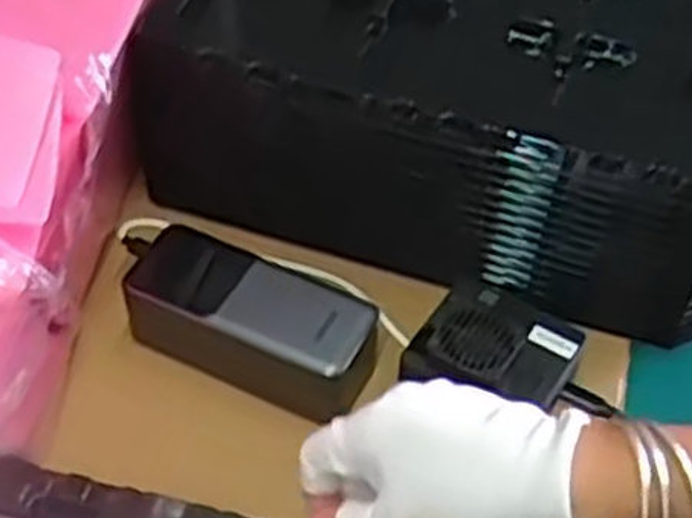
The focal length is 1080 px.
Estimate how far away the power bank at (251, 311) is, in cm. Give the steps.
Endpoints: (120, 238), (379, 351)
True span: about 15.0 cm
Apparent span = sqrt((379 - 120)^2 + (351 - 238)^2) = 283 px
Distance from the camera = focal length * true span / apparent span = 1080 * 15.0 / 283 = 57.2 cm
